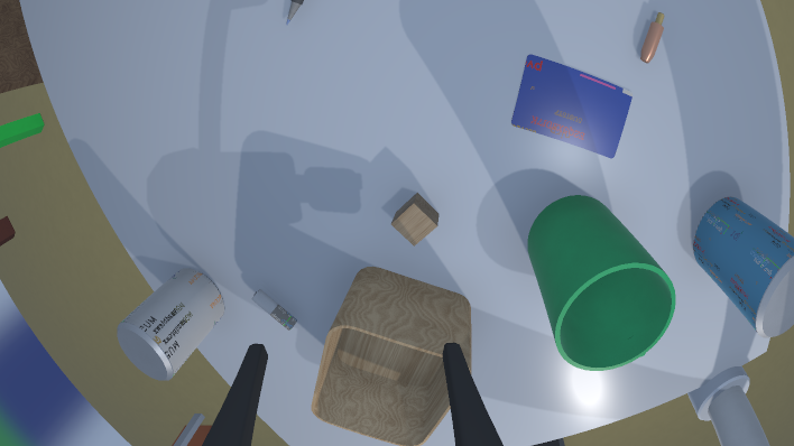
Depth-wise, along the approach, the card at (571,105) lies in front of the fingers by 14.3 cm.
The lateral move that lines the hand up with the plug at (653,38) is 20.4 cm to the right.
The approach depth from the fingertips to the mug at (611,304) is about 6.2 cm.
Relative to the jaws, the side-to-side position of the bin at (386,371) is 2.0 cm to the right.
For the fingers to line up with the block at (415,220), the hand should shift 3.9 cm to the right.
